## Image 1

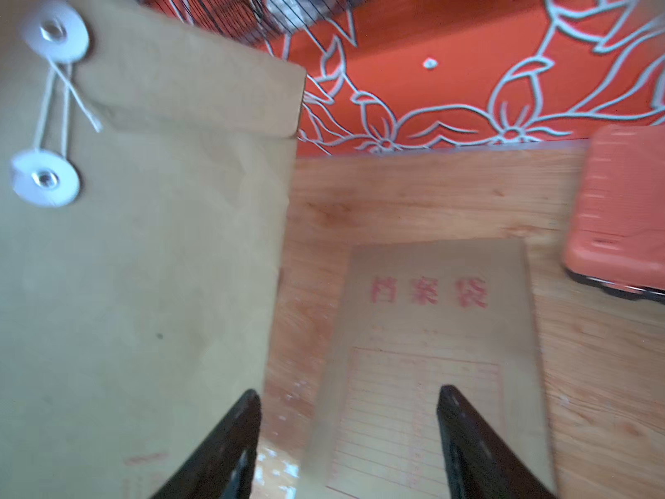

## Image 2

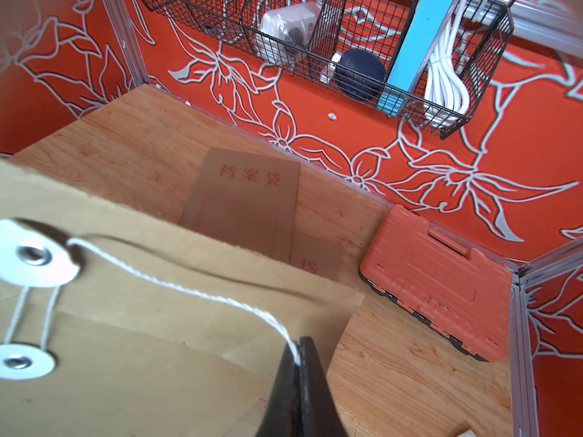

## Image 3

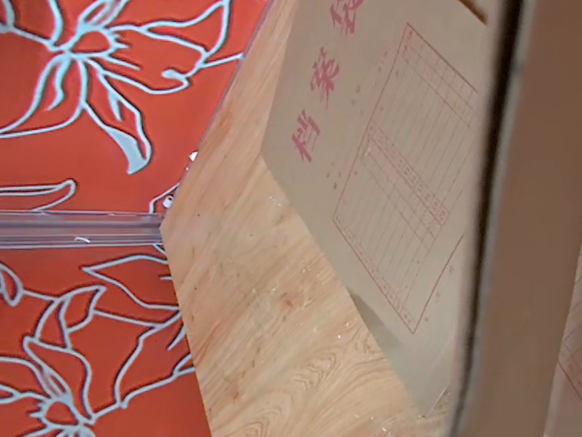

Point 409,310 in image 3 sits 0.430 m from the camera.
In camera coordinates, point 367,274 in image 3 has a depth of 0.478 m.
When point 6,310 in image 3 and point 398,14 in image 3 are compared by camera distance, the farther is point 6,310 in image 3.
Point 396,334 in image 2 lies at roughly 0.454 m from the camera.
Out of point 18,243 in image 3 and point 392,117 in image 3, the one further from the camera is point 18,243 in image 3.
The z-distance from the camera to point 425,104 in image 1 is 0.478 m.
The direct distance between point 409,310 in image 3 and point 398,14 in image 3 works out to 0.207 m.
